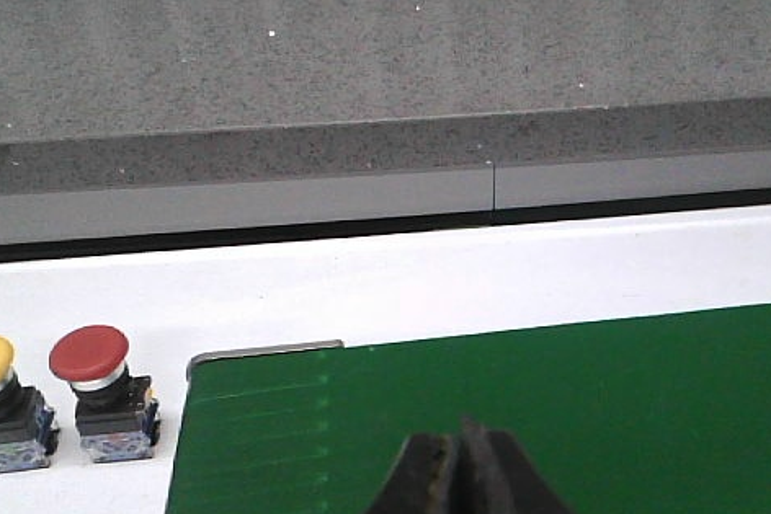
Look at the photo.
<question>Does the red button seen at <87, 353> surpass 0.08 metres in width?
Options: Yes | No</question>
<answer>No</answer>
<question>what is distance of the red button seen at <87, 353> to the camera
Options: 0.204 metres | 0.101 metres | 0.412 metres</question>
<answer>0.412 metres</answer>
